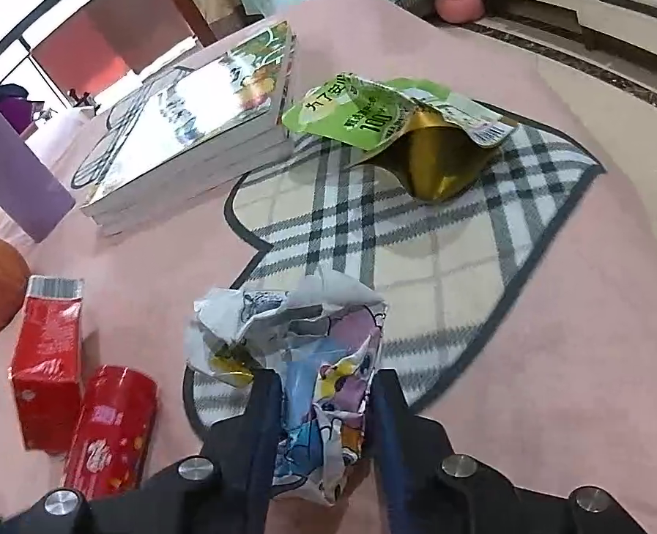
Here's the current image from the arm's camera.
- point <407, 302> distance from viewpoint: 155mm
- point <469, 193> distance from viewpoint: 167mm
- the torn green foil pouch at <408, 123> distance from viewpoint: 151mm
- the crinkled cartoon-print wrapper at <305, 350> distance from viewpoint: 130mm
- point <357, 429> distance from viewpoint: 116mm
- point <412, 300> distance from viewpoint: 154mm
